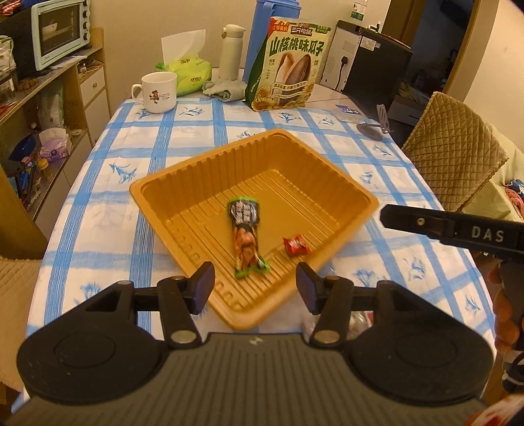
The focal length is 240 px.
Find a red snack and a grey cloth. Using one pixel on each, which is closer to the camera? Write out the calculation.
Red snack: pixel (295, 246), depth ≈ 30.4 cm
Grey cloth: pixel (228, 90), depth ≈ 56.3 cm
Compare the depths: 30.4 < 56.3
Closer: red snack
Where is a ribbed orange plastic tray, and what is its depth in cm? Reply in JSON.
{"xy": [304, 196], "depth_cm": 39.6}
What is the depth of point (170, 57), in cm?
52.4
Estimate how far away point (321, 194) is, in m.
0.381
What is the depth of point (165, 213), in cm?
31.3
